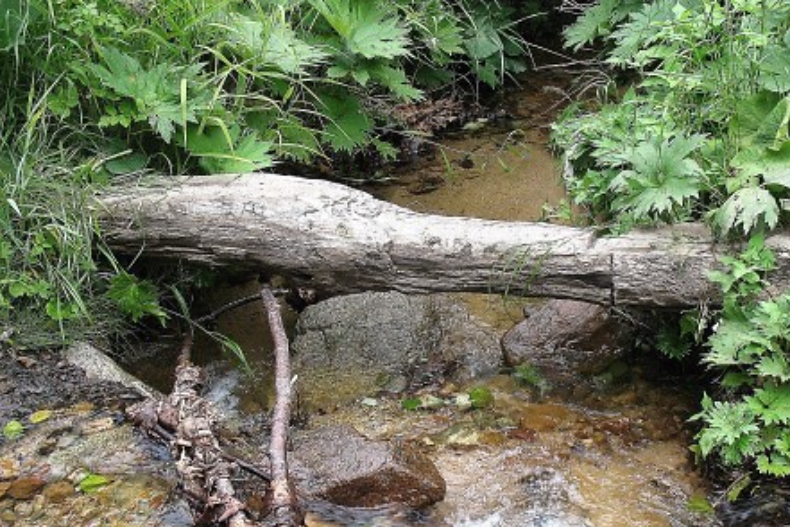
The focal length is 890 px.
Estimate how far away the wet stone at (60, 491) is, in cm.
330.1
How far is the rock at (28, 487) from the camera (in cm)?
330.5
